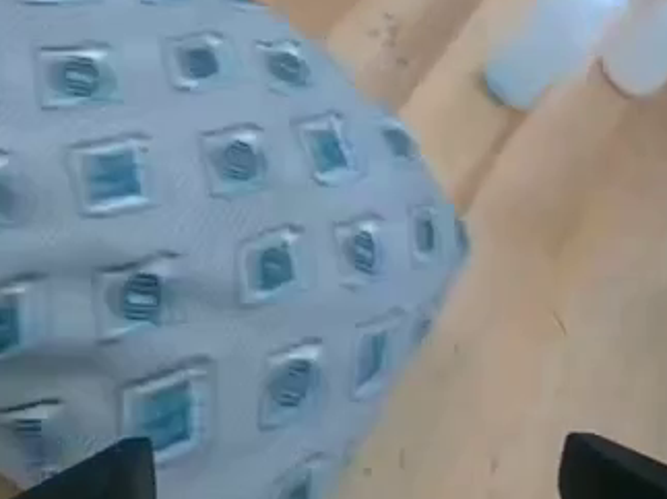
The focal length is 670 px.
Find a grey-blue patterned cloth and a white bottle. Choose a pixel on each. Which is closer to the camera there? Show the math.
Grey-blue patterned cloth: pixel (85, 209), depth ≈ 15.7 cm
White bottle: pixel (548, 52), depth ≈ 29.8 cm
Comparison: 15.7 < 29.8
Closer to the camera: grey-blue patterned cloth
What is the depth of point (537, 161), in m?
0.312
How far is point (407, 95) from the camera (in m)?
0.300
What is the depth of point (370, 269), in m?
0.189
